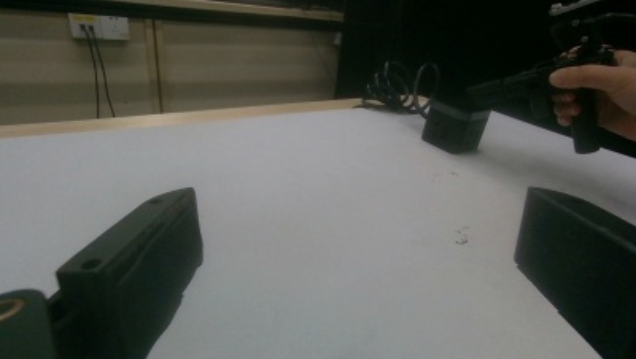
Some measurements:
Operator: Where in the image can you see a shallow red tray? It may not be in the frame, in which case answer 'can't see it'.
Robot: can't see it
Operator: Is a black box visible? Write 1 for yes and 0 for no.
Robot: 1
